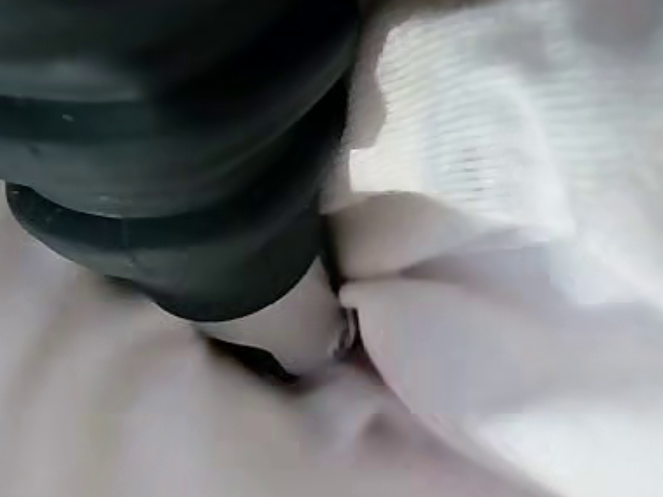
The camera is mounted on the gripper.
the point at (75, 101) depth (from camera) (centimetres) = 5.2
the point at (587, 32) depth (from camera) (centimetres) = 5.3
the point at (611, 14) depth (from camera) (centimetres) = 5.2
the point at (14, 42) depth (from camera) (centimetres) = 4.7
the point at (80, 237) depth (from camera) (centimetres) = 6.6
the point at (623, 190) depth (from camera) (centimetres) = 5.7
